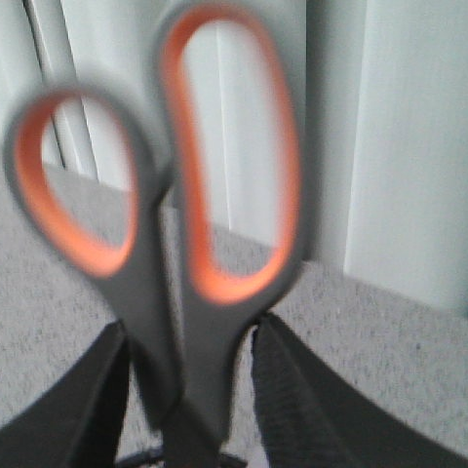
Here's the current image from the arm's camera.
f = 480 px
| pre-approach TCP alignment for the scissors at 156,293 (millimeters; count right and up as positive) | (-9, +19) |
